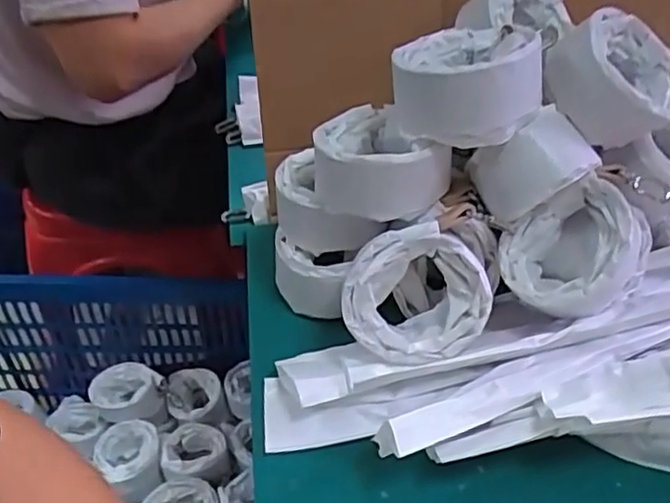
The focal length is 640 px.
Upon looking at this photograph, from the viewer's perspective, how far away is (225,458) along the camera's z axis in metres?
1.011

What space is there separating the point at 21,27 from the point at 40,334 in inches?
20.20

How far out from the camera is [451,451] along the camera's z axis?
0.402 m

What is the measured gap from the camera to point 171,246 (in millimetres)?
1024

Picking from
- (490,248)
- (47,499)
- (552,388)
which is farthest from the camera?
(490,248)

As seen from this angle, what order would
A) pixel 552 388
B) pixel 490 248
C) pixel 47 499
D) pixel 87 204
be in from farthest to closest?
1. pixel 87 204
2. pixel 490 248
3. pixel 552 388
4. pixel 47 499

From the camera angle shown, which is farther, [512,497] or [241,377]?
[241,377]

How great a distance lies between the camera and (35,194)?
3.397 feet

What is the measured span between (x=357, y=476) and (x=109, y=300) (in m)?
0.708

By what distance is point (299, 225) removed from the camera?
492mm

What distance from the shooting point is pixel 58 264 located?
1066 mm

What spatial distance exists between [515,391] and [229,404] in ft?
2.376

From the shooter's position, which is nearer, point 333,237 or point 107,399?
point 333,237

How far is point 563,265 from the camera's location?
0.484m

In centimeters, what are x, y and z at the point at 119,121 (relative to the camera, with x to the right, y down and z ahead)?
(-28.1, -17.0, 85.8)

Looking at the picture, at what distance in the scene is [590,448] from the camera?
0.439 m

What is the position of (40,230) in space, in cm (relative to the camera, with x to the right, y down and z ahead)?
(-46.1, -3.2, 103.7)

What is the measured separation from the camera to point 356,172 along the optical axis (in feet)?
1.419

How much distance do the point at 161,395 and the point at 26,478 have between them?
785 mm

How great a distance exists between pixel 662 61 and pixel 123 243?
31.97 inches

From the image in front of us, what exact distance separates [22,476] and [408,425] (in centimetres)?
20.4

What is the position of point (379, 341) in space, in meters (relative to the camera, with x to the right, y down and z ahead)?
(0.031, 0.062, 0.440)

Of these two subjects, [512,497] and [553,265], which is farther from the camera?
[553,265]
